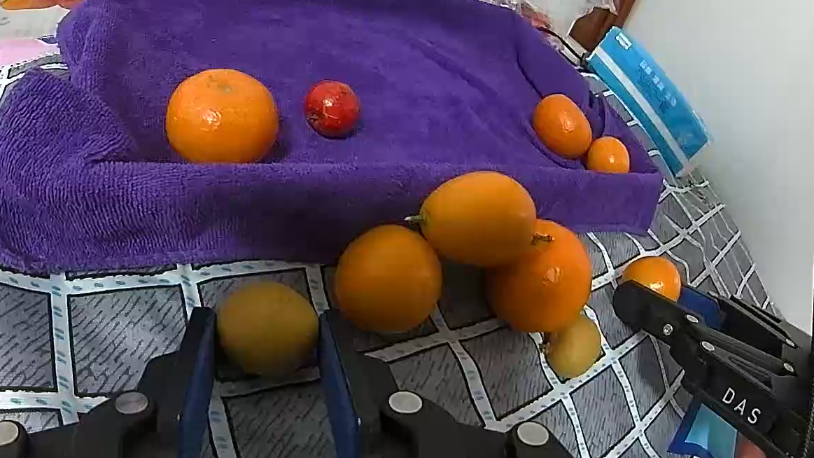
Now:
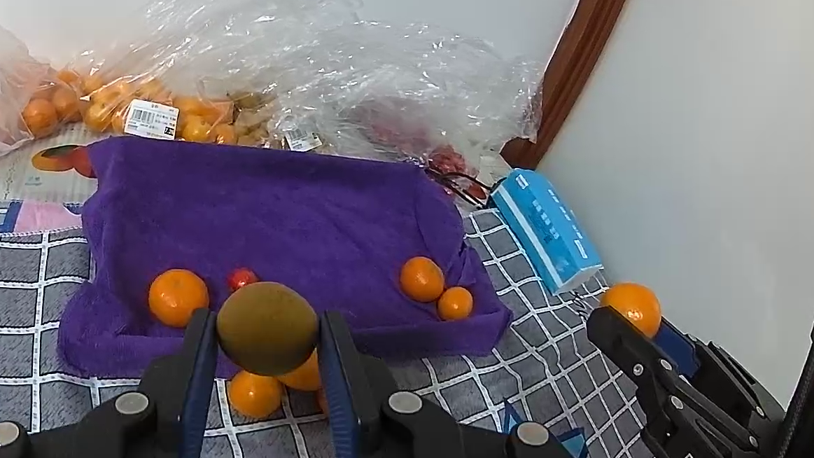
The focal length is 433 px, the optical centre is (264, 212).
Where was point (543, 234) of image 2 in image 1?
[657, 101]
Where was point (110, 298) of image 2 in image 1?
[88, 105]
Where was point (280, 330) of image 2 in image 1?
moved
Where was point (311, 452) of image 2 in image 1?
[493, 393]
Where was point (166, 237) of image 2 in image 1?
[194, 57]
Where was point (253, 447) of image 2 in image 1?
hidden
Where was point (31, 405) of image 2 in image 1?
out of view
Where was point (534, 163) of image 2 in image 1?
hidden
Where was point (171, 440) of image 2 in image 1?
on the gripper
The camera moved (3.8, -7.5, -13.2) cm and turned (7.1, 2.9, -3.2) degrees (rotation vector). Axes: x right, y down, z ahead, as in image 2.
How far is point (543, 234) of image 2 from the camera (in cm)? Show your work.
Match in image 1: (657, 101)
Lens distortion: too large to triangulate
Depth ≈ 43.1 cm
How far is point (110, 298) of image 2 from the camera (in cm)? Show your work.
Match in image 1: (88, 105)
Lens distortion: too large to triangulate
Depth ≈ 25.2 cm
